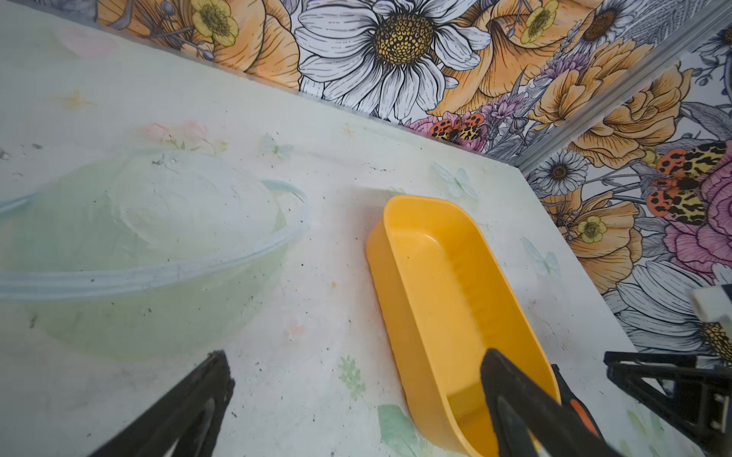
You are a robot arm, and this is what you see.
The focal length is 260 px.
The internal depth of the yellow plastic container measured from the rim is 0.06m.
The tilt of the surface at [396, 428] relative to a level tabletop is 0 deg.
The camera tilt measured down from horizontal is 46 deg.
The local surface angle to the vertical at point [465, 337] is 89 deg.
